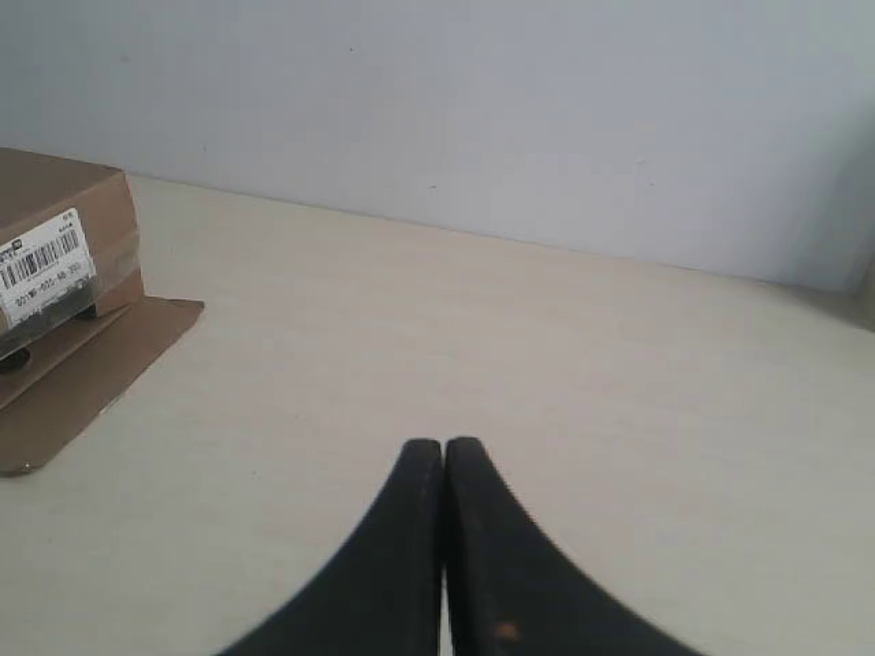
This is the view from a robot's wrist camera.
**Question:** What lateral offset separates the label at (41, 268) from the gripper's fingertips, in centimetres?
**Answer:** 22.1 left

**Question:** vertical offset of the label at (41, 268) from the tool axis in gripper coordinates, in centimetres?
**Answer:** 4.3 down

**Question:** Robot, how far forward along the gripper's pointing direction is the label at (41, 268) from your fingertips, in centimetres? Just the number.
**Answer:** 26.8

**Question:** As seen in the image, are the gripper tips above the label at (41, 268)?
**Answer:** no

